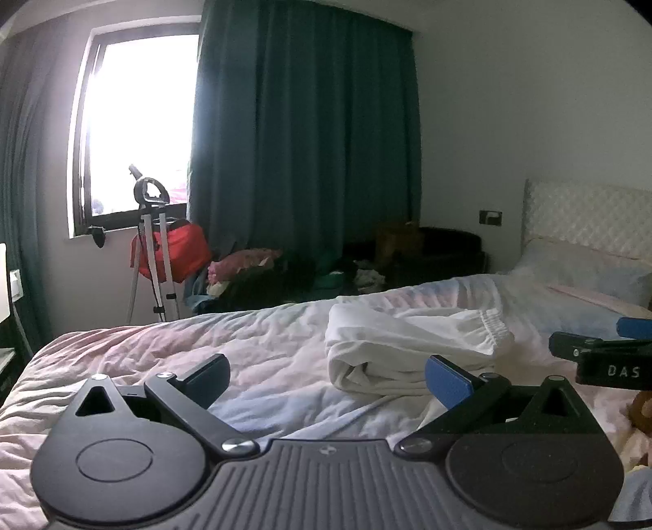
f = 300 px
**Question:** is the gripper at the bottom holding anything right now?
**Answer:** no, it looks empty

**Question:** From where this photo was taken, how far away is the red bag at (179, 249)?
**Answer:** From the lens, the red bag at (179, 249) is about 1.35 m away.

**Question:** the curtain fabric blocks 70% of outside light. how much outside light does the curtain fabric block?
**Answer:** 70%

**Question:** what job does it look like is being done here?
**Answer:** folding clothes on a bed

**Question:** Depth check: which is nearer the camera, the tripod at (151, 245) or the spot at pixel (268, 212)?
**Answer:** Looking at the tripod at (151, 245) and the spot at pixel (268, 212), the camera sits closer to the tripod at (151, 245).

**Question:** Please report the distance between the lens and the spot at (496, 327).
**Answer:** The range from the camera to the spot at (496, 327) is 0.50 m.

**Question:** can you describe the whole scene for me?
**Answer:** it's a bedroom with a rumpled pastel bed in front, and a folded white garment lying on it. behind the bed there's a bright window with dark teal curtains, a tripod, something red and a pile of clothes. gripper parts show along the bottom and at the right edge.

